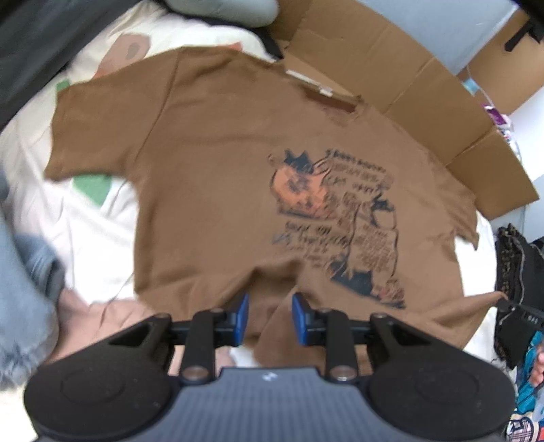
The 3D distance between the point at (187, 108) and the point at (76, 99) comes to 174 millimeters.
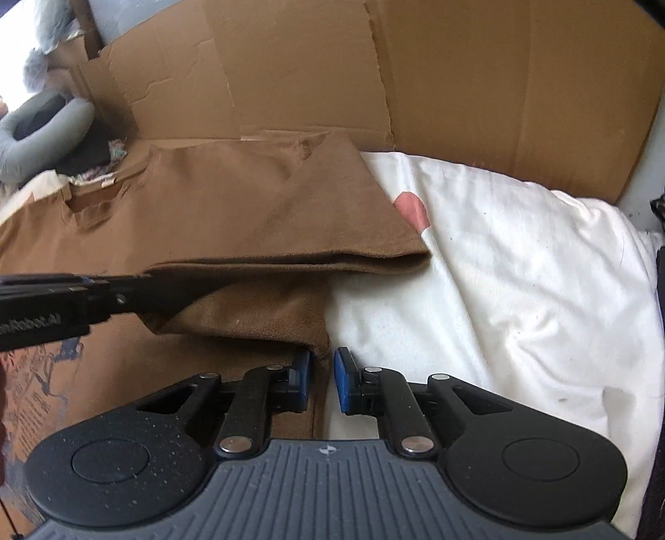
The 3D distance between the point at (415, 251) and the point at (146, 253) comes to 206 millimeters.
